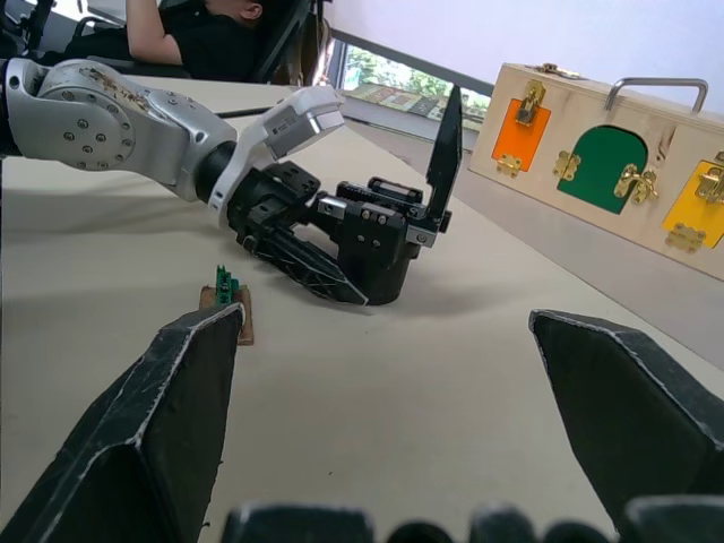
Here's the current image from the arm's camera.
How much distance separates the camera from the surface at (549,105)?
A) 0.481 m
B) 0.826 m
A)
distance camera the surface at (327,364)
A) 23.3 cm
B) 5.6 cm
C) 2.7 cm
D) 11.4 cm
A)
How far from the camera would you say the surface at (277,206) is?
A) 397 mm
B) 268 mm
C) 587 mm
B)
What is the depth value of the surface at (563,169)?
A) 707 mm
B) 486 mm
B)
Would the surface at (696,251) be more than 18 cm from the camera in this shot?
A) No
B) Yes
B)
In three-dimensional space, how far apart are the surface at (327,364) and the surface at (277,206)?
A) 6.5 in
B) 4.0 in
B)
